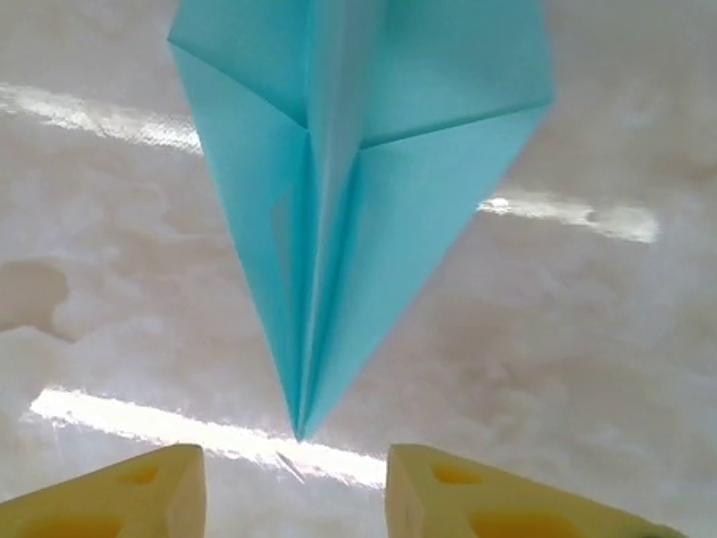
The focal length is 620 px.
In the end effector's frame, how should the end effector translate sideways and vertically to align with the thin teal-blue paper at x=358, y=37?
1.9cm to the right, 4.7cm up
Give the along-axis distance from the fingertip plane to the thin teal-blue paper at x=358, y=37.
approx. 11.8cm
